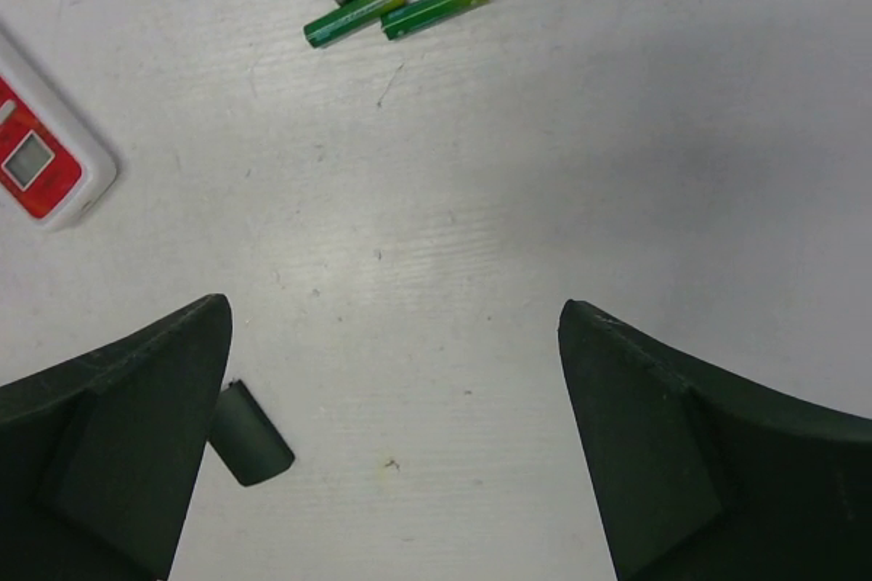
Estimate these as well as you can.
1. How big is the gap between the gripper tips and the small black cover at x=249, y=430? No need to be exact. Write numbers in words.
nineteen centimetres
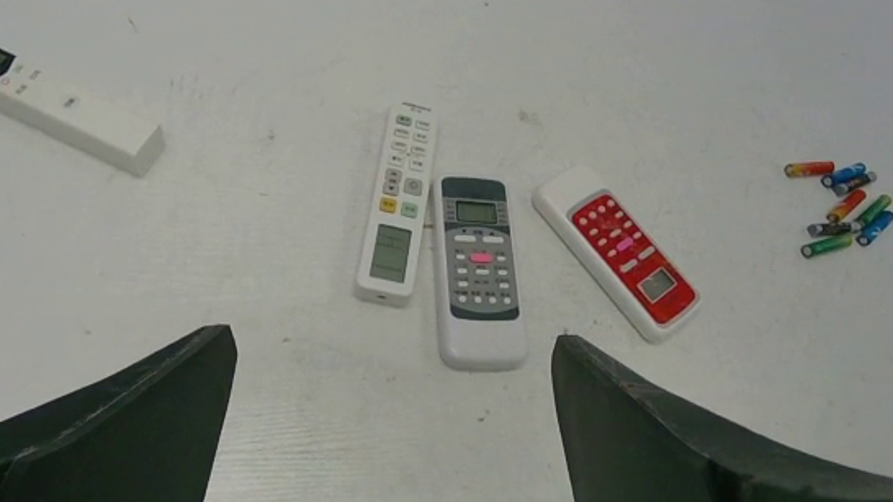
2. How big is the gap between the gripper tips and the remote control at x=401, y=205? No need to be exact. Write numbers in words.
twenty-seven centimetres
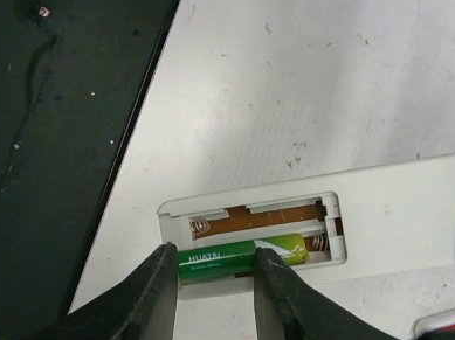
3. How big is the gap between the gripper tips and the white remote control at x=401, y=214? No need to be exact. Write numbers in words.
six centimetres
